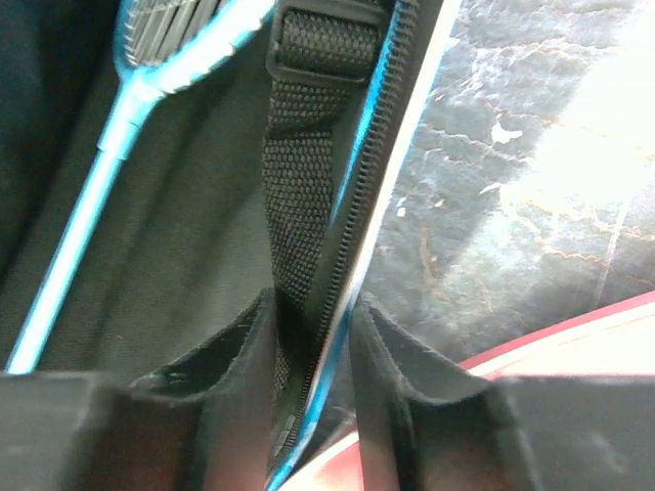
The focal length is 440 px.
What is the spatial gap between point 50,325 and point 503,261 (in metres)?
0.196

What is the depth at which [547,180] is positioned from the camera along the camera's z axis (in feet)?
0.580

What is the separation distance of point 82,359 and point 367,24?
18.4 cm

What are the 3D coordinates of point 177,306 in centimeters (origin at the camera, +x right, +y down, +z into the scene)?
(-6.7, 2.7, 19.5)

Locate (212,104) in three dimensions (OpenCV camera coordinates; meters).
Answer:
(-0.053, -0.065, 0.203)

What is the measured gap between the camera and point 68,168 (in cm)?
20.5

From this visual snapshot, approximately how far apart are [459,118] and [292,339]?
0.117 metres

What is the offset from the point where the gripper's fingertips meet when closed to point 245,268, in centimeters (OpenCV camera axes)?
(-3.1, -0.7, 4.4)

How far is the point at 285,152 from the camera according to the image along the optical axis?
12.0cm

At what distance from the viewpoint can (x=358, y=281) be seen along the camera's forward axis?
12.1 cm

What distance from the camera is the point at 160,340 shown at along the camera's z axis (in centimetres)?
19.2

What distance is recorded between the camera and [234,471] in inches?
2.73

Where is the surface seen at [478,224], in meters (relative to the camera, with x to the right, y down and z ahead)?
(0.061, -0.008, 0.180)

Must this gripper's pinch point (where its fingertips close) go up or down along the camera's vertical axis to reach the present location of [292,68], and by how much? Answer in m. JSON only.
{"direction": "up", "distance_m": 0.061}

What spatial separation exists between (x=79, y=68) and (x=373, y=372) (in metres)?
0.217

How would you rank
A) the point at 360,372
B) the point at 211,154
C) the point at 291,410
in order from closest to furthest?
the point at 360,372
the point at 291,410
the point at 211,154

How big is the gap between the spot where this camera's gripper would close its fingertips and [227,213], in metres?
0.071

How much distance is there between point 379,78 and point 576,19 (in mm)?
130

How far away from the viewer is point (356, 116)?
0.367 feet

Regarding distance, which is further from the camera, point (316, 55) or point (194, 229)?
point (194, 229)

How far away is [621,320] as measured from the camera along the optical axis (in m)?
0.162

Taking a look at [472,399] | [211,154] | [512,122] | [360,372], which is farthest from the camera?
[211,154]

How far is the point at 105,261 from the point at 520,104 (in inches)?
7.59

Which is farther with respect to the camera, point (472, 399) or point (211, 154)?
point (211, 154)

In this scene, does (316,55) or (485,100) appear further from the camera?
(485,100)

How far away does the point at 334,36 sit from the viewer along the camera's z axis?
0.104 m

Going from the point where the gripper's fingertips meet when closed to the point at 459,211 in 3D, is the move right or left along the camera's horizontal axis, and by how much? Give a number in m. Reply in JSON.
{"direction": "right", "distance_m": 0.058}
